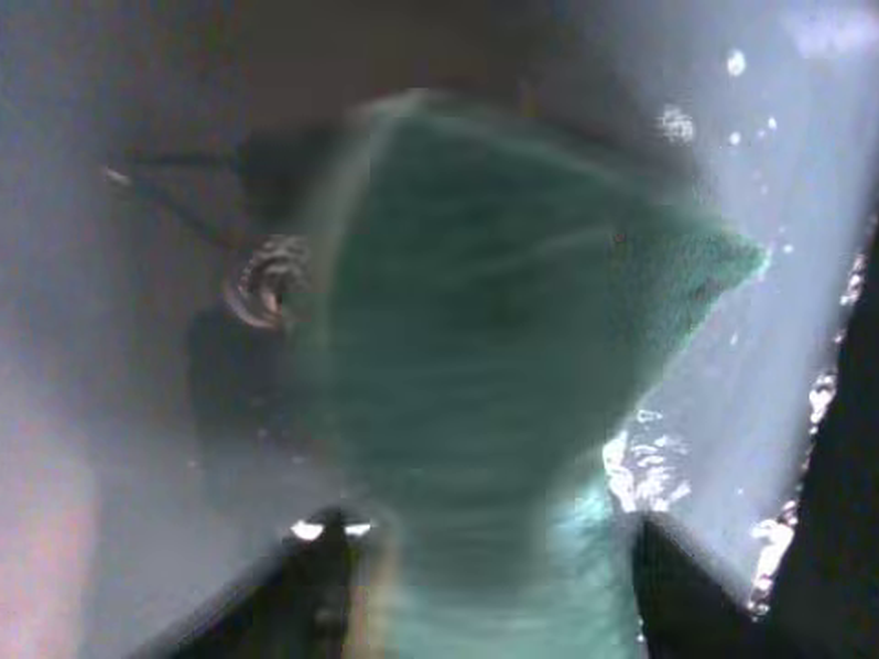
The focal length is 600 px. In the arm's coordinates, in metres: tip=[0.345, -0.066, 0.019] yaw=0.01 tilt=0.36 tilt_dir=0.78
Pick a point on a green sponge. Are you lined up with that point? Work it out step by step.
Green sponge: pixel (506, 348)
Going straight down, the gripper lands at: (457, 479)
Error right in the picture ≈ 0.009 m
Error up in the picture ≈ 0.026 m
Picture right, in the arm's axes = (cos(yaw), sin(yaw)) = (cos(0.01), sin(0.01)) = (1.000, 0.010)
Picture up, in the arm's axes = (-sin(yaw), cos(yaw)) = (-0.010, 1.000)
Move = error right × picture right + error up × picture up = 0.009 × (1.000, 0.010) + 0.026 × (-0.010, 1.000) = (0.009, 0.026) m
Goal = tip + move = (0.345, -0.066) + (0.009, 0.026) = (0.354, -0.040) m
Distance to move = √(0.009² + 0.026²) = 0.028 m
Lined up (within 0.02 m)? 0.028 ≥ 0.02, so no
